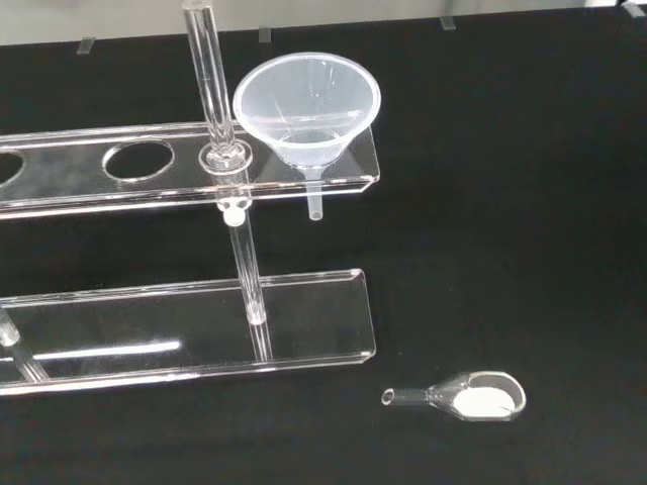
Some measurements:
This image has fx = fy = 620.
Depth of the point at (450,231) from the viewer?
61.3 cm
Depth of the funnel near (307,109) from the viewer?
40.5 cm
Depth of the point at (520,451) from the viewer?
45.2 cm
Depth of the point at (214,214) from the viewer?
64.0 cm
Depth of the point at (245,302) from the viewer?
51.4 cm
Depth of the point at (272,453) from the viewer?
45.6 cm
